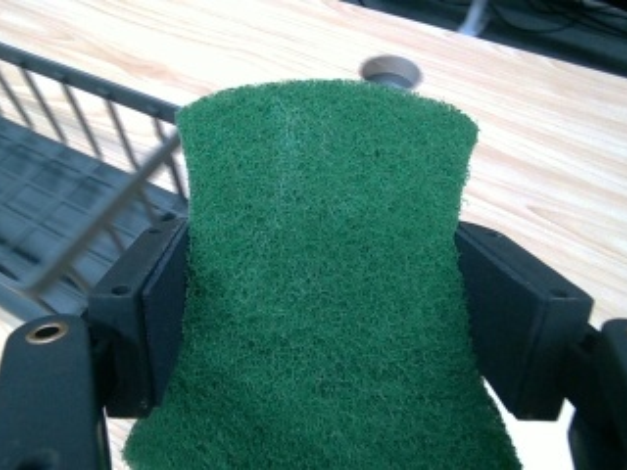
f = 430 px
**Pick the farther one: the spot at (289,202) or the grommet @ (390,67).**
the grommet @ (390,67)

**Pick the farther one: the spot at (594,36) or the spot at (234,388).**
the spot at (594,36)

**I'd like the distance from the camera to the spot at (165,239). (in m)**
~0.082 m

